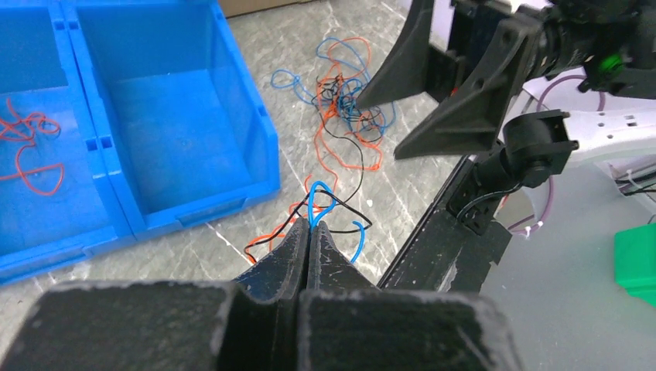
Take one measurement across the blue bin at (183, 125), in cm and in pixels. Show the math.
Real size ~ 15.1 cm
Opposite edges: (94, 123), (251, 78)
Apparent size = sqrt((251 - 94)**2 + (123 - 78)**2) = 163 px
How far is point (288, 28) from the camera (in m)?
0.56
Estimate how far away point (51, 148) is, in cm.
36.6
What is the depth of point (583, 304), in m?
0.51
